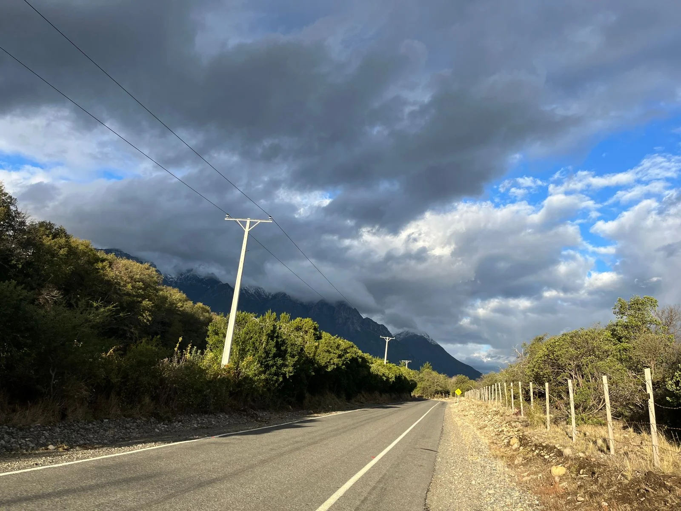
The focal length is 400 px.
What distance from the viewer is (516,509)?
691 cm

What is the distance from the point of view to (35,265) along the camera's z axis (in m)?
29.2

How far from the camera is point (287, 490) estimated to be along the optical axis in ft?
21.8

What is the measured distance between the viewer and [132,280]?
146 feet

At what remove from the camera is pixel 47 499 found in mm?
5188

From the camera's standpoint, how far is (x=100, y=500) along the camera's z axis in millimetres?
5301

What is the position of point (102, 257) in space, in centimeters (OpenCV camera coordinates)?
(-2575, 21, 4322)

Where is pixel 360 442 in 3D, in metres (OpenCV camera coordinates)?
(0.69, 6.38, 13.66)

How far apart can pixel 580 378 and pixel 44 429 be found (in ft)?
75.2

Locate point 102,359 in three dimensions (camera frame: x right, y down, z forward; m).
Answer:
(-7.79, 3.40, 13.10)

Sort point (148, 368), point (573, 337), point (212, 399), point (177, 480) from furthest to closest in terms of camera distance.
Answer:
1. point (573, 337)
2. point (212, 399)
3. point (148, 368)
4. point (177, 480)

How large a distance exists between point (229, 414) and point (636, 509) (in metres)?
16.1

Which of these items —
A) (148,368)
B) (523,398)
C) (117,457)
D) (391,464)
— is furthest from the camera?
(523,398)

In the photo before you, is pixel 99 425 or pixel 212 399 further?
pixel 212 399

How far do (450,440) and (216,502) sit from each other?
45.5 feet

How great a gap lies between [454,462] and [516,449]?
10.7 ft

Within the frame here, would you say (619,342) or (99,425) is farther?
(619,342)

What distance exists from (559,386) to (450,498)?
1895 centimetres

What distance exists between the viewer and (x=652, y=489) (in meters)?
6.82

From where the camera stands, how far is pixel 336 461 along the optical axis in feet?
31.4

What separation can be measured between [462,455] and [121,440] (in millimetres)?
10088

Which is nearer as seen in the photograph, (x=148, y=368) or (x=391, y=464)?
(x=391, y=464)

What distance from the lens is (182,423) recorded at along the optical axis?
14672 millimetres
